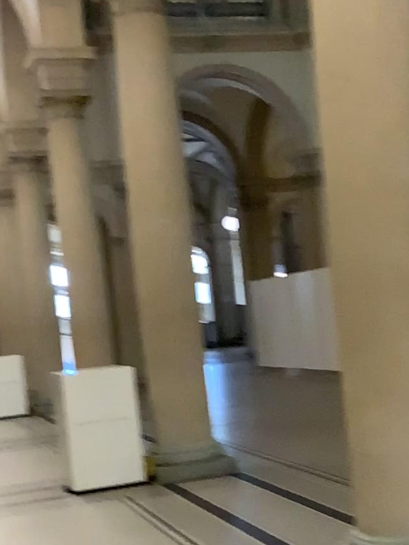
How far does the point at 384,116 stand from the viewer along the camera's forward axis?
466cm

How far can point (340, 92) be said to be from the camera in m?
4.66

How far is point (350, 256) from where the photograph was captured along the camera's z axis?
470 centimetres

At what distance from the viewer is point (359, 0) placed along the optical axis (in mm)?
4637

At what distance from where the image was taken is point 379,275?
15.3ft

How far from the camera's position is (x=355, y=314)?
15.5 ft
